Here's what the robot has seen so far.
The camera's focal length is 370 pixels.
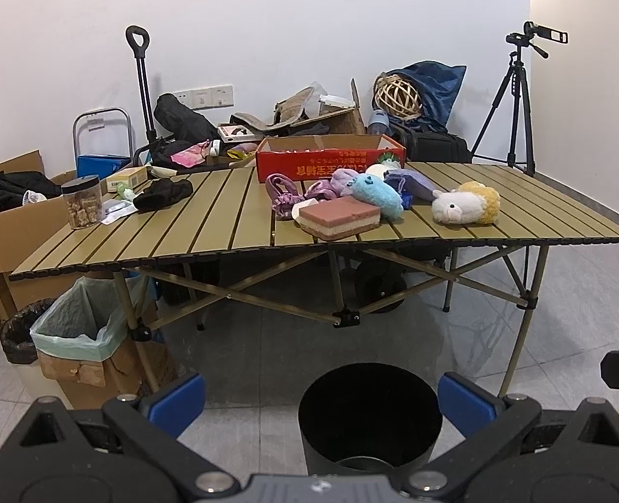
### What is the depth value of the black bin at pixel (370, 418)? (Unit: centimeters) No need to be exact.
63 cm.

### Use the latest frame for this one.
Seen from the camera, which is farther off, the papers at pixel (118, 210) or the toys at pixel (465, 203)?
The papers.

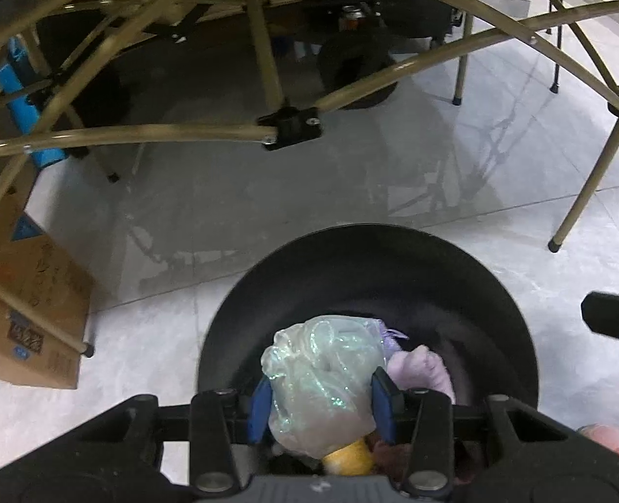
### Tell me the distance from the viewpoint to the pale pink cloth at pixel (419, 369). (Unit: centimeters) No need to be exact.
34 cm.

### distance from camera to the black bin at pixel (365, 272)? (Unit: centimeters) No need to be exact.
31 cm.

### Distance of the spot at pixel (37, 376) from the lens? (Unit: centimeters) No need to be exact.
43 cm.

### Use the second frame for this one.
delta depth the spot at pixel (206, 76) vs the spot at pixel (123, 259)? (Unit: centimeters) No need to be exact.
33 cm.

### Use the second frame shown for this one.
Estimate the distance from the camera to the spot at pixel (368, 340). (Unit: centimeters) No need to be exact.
14 cm.

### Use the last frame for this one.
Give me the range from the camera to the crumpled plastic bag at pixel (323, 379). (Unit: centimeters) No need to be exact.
13 cm.

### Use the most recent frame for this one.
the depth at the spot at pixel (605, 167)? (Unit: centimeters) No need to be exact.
36 cm.

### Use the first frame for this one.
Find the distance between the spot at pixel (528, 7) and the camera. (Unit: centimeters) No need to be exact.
126 cm.

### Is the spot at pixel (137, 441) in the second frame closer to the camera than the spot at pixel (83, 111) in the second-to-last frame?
Yes.

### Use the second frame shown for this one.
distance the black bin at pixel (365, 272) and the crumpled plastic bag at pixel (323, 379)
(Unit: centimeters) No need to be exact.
19 cm.

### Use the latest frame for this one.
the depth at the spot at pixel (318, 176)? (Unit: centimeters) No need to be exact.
67 cm.

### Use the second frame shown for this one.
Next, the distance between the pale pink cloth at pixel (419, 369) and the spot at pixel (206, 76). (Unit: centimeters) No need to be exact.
98 cm.

